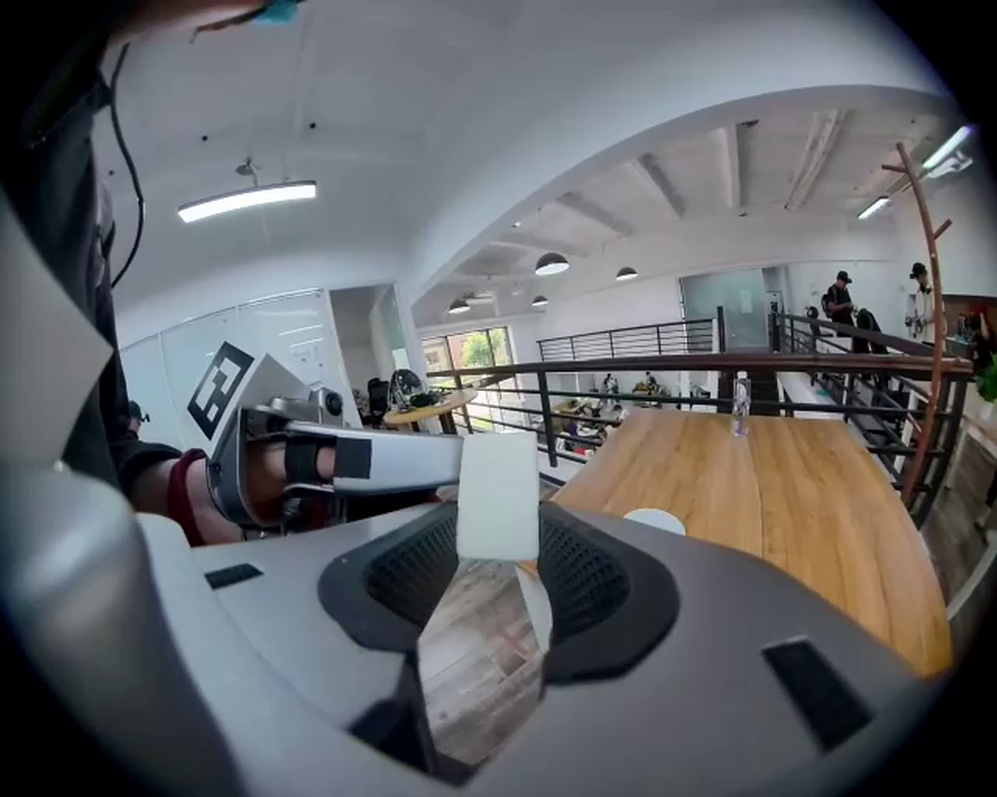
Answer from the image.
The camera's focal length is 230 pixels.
Before I pick it up, is the food wider than 2 cm? Answer: Yes.
Camera distance of the food? No need to be exact. Answer: 11 cm.
